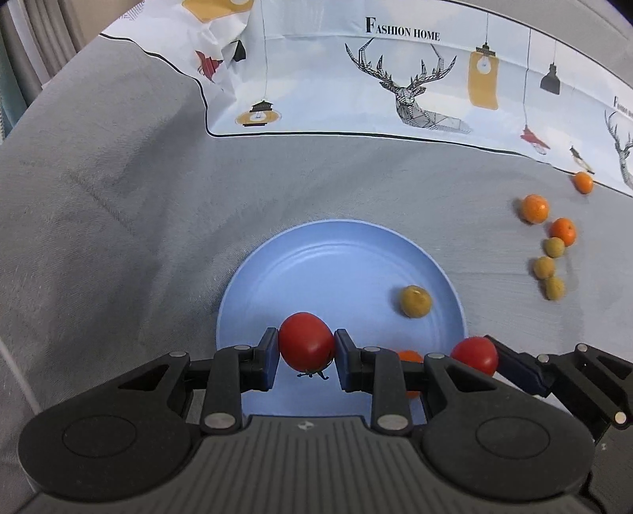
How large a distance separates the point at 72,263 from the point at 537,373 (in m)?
0.28

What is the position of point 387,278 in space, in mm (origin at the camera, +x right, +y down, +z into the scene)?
(68, 13, 247)

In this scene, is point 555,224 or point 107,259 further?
point 555,224

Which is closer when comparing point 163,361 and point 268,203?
point 163,361

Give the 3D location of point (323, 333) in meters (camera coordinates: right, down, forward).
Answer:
(0.007, 0.034, 0.139)

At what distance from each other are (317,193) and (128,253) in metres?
0.19

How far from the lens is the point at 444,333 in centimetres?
21.9

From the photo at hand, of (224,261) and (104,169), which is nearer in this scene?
(104,169)

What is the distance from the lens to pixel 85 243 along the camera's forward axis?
6.26 inches

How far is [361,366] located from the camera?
0.330ft

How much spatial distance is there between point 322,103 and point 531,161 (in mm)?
346

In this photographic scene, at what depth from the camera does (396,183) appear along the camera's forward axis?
12.35 inches

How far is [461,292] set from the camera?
25.1 centimetres

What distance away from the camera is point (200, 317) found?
228mm

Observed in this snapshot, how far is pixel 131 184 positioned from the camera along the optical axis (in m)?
0.20

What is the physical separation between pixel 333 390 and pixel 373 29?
1.626ft

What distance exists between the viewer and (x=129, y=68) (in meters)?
0.21
